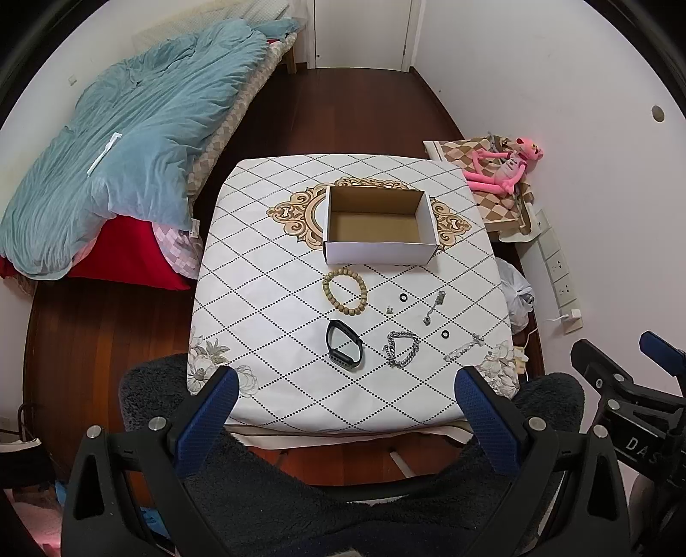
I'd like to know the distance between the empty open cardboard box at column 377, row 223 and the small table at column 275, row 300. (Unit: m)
0.236 metres
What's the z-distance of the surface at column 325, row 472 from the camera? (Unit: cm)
66.0 centimetres
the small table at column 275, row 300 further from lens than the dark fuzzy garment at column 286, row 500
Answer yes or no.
Yes
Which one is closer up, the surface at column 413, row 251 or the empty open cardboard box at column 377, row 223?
The surface at column 413, row 251
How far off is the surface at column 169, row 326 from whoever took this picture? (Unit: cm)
84.9 centimetres
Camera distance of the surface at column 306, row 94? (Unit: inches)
59.1 inches
